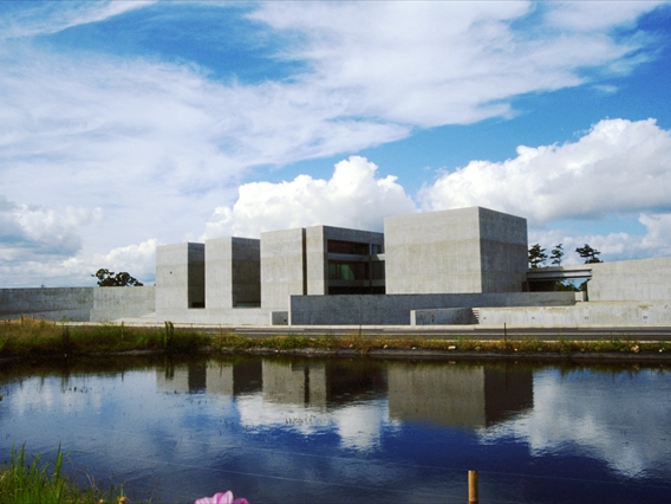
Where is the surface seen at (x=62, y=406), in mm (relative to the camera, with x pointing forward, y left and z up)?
(17260, 8171, -4612)

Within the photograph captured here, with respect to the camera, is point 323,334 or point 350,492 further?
point 323,334

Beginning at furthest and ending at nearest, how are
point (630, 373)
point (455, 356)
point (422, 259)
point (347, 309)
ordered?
point (422, 259) > point (347, 309) > point (455, 356) > point (630, 373)

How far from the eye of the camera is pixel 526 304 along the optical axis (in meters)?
51.8

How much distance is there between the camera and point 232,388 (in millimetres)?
19426

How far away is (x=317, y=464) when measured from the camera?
10966 millimetres

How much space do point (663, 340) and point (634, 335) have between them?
2556 millimetres

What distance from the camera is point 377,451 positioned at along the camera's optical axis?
11.7m

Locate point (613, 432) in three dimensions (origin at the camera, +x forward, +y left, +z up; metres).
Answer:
(12.69, -6.20, -4.02)

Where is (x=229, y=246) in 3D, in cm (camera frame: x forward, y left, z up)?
(5998, 1102, 54)

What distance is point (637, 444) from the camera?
11816 mm

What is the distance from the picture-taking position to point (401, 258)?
2173 inches

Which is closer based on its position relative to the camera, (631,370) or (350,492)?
(350,492)

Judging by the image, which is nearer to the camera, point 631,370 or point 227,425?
point 227,425

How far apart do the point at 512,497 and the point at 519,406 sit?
646cm

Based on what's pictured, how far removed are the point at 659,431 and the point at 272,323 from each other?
106 feet

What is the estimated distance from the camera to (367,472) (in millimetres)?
10421

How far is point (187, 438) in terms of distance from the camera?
13120 mm

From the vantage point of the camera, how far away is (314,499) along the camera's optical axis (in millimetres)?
9216

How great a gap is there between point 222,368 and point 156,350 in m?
6.50

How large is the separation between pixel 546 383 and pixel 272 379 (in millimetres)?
9451

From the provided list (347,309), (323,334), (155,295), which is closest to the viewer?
(323,334)

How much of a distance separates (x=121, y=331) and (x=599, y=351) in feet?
75.3
